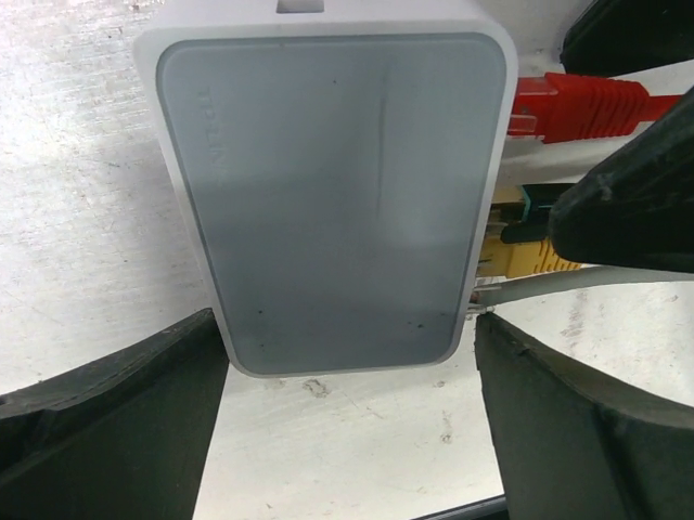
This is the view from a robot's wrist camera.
(1) nearer the camera? point 371,34 or point 30,261
Solution: point 371,34
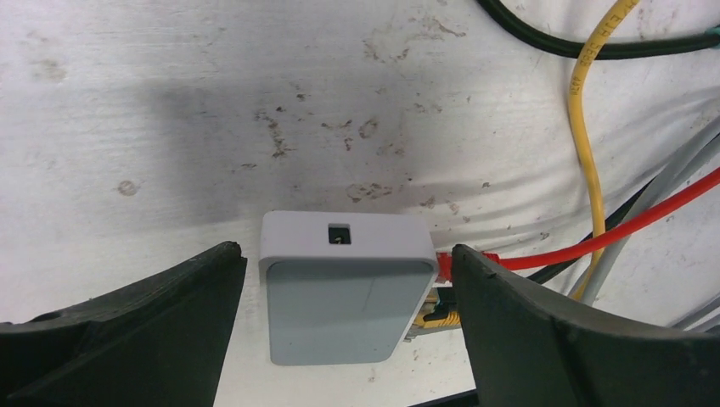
(2) nearer the camera? point 116,39 or point 447,31
Solution: point 116,39
